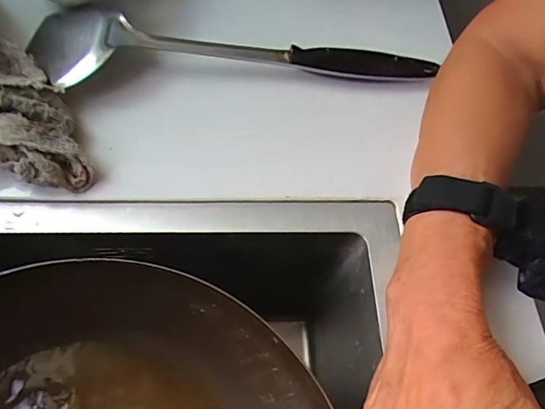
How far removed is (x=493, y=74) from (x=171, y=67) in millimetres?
236

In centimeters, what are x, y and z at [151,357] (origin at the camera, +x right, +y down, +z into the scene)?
(-9.2, 11.5, 31.8)

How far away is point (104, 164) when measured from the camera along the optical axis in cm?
31.3

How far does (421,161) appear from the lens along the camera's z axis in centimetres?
30.9

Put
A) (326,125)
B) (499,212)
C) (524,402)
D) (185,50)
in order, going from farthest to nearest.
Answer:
(326,125) → (185,50) → (499,212) → (524,402)

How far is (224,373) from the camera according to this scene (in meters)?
0.312

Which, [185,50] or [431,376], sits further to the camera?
[185,50]

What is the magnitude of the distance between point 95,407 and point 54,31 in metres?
0.296

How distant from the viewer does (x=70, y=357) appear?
30.7 centimetres

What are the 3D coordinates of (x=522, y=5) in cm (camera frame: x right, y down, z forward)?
(16.6, -13.2, 28.8)

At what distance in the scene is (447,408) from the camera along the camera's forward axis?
0.197m

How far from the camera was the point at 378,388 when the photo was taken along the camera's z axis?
9.10 inches

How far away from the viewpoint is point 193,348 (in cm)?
31.3

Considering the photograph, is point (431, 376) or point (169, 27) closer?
point (431, 376)

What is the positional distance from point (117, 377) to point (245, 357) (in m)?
0.099

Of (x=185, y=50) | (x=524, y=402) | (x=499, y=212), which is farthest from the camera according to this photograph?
(x=185, y=50)

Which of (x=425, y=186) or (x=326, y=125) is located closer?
(x=425, y=186)

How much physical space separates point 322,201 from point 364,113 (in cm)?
11.1

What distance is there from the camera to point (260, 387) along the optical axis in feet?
0.996

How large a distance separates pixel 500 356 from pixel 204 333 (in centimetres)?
18.8

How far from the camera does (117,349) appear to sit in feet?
1.034

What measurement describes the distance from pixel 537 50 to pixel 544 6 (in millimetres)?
26

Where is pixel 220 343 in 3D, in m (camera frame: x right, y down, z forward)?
(-0.038, 0.101, 0.306)
